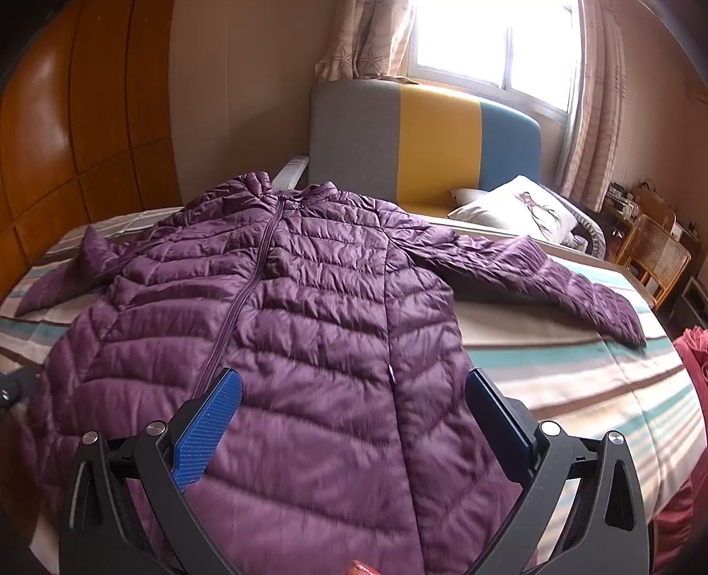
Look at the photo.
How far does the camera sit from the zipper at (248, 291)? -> The camera's distance to the zipper at (248, 291) comes out to 25.4 cm.
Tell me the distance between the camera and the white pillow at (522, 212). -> Seen from the camera, the white pillow at (522, 212) lies at a depth of 71.7 cm.
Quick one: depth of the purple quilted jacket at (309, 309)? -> The range from the camera to the purple quilted jacket at (309, 309) is 24.0 cm.
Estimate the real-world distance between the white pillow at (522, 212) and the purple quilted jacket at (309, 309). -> As the crow flies, the white pillow at (522, 212) to the purple quilted jacket at (309, 309) is 79.3 cm.
